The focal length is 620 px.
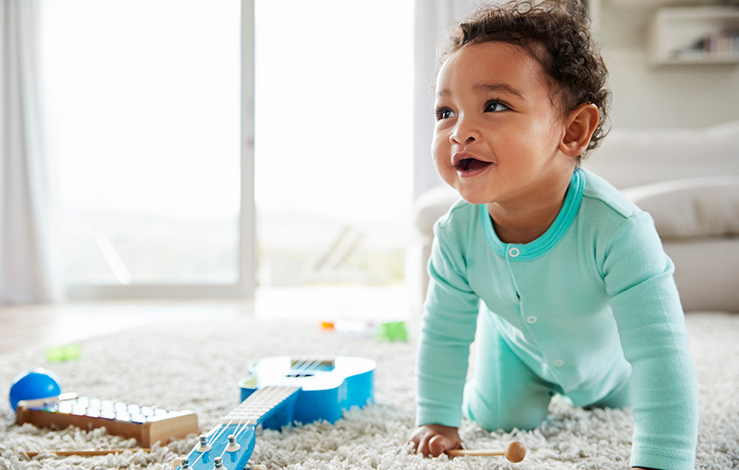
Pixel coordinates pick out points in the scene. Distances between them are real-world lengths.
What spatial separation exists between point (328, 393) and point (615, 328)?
1.33ft

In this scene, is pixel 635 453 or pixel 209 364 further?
pixel 209 364

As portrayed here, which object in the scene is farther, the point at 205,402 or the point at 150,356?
the point at 150,356

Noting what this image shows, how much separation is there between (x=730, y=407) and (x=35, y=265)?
3.04m

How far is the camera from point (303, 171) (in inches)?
148

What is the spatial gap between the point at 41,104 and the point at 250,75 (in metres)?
1.03

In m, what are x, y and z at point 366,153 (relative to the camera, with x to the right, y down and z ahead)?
(-0.02, -0.48, 3.65)

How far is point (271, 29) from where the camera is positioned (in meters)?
3.44

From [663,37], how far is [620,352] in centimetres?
265

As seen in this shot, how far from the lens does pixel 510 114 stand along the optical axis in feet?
2.26

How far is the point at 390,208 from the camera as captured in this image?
3.81 meters

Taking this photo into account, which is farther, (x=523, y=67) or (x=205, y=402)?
(x=205, y=402)

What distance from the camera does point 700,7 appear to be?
3033 millimetres

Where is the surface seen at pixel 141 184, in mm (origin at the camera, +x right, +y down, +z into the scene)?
(-1198, -267, 3248)

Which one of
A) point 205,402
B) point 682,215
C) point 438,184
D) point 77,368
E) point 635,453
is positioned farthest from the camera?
point 438,184

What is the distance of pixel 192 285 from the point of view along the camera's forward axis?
3.15 metres

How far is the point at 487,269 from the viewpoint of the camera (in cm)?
80

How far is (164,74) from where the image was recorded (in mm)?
3229

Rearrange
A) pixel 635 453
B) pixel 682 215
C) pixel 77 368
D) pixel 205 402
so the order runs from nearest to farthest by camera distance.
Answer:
1. pixel 635 453
2. pixel 205 402
3. pixel 77 368
4. pixel 682 215

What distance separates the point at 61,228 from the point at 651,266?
3.10 m

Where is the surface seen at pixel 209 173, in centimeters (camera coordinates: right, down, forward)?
(-84, -32, 324)

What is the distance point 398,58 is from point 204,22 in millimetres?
1050

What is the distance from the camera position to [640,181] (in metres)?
2.53
